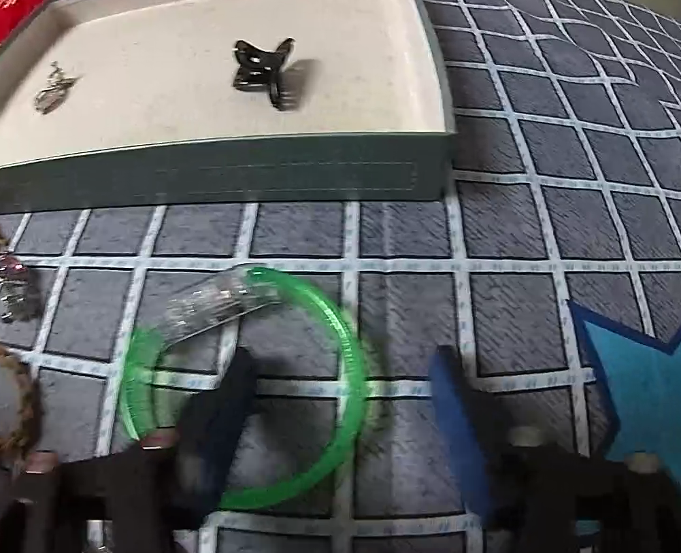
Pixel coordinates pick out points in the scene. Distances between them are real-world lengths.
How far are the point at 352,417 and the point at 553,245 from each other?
103 mm

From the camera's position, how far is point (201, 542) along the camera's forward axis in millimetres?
103

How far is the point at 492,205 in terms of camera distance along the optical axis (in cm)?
16.0

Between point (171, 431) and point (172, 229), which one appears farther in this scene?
point (172, 229)

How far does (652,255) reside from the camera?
0.148 metres

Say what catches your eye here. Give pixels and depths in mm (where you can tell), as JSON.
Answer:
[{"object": "blue paper star", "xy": [672, 402], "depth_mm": 118}, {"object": "grey tray", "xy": [189, 179], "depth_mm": 147}, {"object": "green bangle", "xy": [281, 497]}, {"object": "silver pendant", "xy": [53, 92], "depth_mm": 195}]

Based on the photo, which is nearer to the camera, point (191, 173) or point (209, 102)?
point (191, 173)

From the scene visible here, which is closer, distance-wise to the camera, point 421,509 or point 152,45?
point 421,509

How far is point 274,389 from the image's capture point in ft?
0.417

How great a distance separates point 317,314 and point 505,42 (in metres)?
0.214

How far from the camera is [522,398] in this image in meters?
0.124

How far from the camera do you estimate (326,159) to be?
13.9cm

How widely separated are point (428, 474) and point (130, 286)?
0.402 ft

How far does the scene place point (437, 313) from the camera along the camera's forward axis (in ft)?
0.454

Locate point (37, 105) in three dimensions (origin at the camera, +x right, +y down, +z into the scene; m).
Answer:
(-0.189, -0.103, 0.193)

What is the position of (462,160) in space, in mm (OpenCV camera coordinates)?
(53, -50, 171)

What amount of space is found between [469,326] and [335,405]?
52 millimetres

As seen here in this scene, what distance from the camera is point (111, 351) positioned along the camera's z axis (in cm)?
13.2
